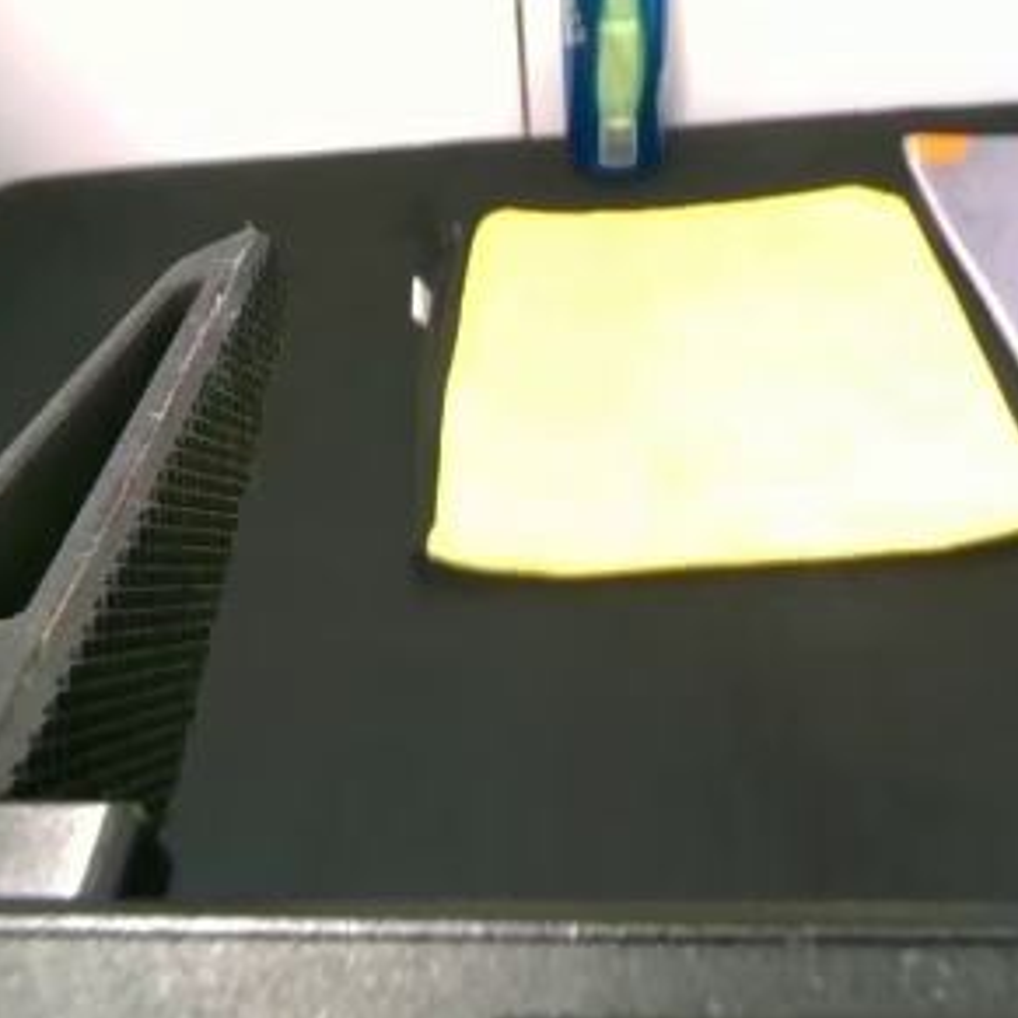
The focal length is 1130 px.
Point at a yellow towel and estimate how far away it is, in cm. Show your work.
Pixel: (725, 404)
Edges: (445, 400), (983, 362)
Size in the image = √((983 − 445)² + (400 − 362)²) = 539 px
True size ≈ 29.1 cm
Distance from the camera = focal length × true size / size in the image = 1130 × 29.1 / 539 = 61.0 cm
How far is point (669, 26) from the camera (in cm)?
74.5
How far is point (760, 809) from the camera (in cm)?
42.8
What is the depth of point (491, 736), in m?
0.453
